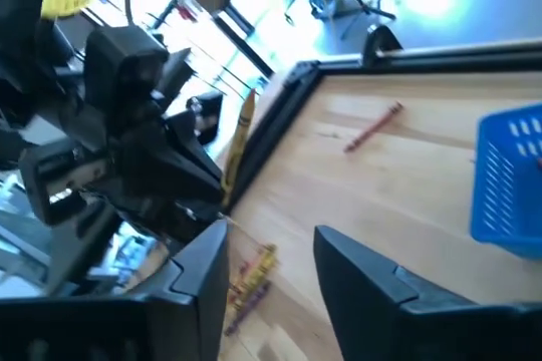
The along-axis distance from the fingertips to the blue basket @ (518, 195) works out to 15 cm.
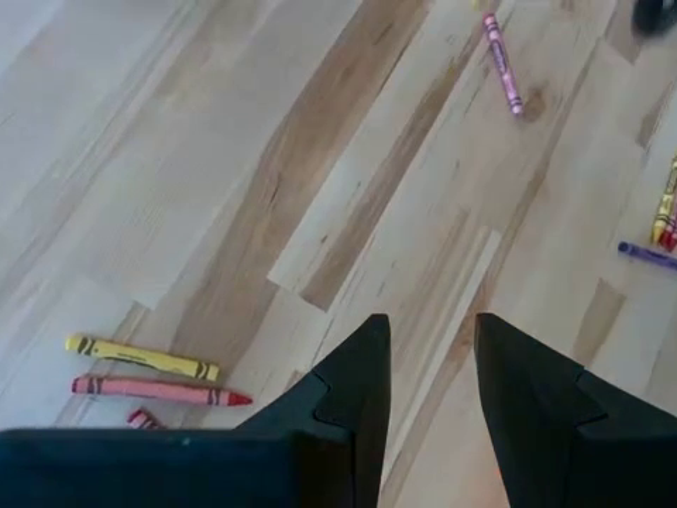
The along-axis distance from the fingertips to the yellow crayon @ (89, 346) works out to 12 cm.
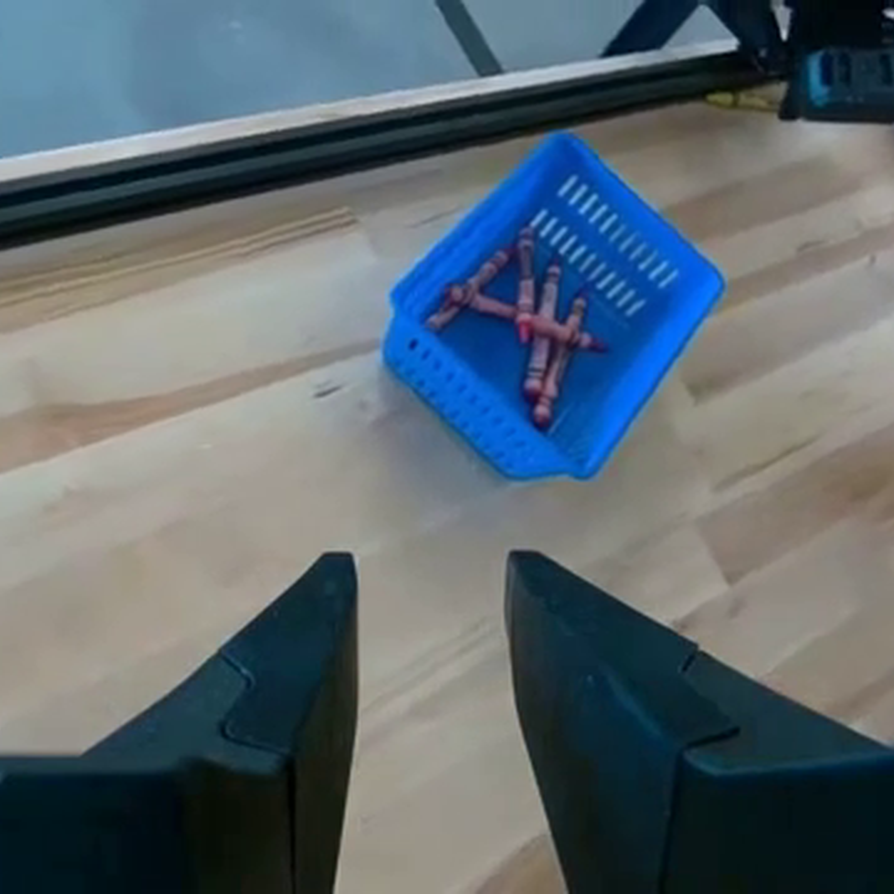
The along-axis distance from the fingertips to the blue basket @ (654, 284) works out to 33 cm.
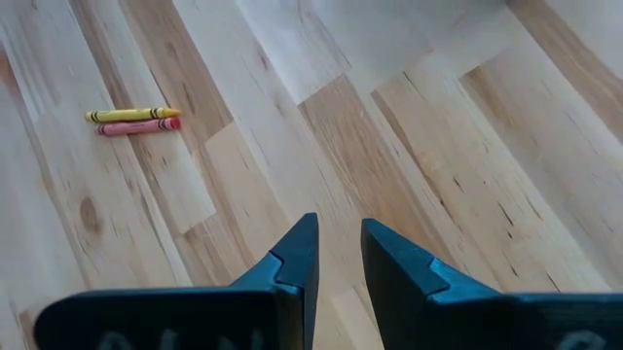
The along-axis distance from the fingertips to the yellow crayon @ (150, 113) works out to 15 cm.
